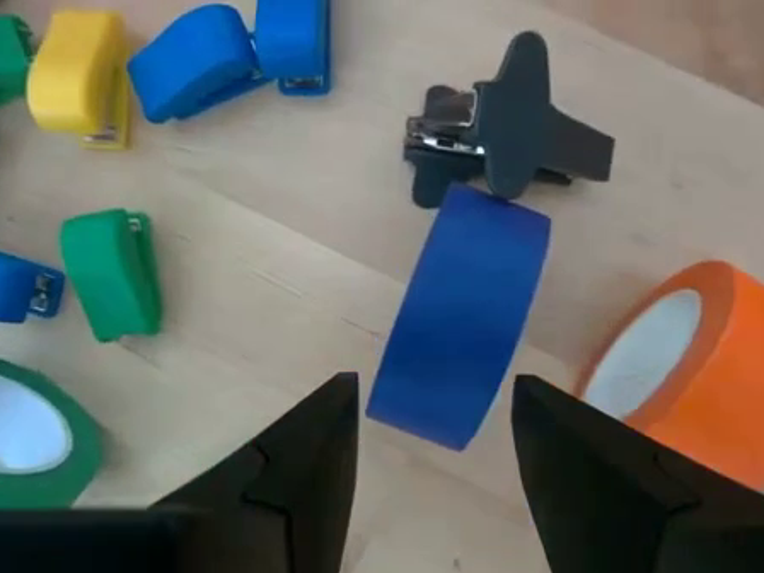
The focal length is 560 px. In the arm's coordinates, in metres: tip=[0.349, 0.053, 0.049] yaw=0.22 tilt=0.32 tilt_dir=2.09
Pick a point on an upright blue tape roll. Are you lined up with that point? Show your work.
Upright blue tape roll: pixel (457, 319)
Going straight down, the gripper lands at: (444, 393)
Error right in the image ≈ 0.003 m
Error up in the image ≈ 0.016 m
Image right, in the arm's axes = (cos(yaw), sin(yaw)) = (cos(0.22), sin(0.22)) = (0.976, 0.218)
Image up, in the arm's axes = (-sin(yaw), cos(yaw)) = (-0.218, 0.976)
Move = error right × image right + error up × image up = 0.003 × (0.976, 0.218) + 0.016 × (-0.218, 0.976) = (-0.001, 0.016) m
Goal = tip + move = (0.349, 0.053) + (-0.001, 0.016) = (0.348, 0.069) m
Length of the move = √((-0.001)² + 0.016²) = 0.016 m
Lined up (within 0.02 m)? 0.016 < 0.02, so yes
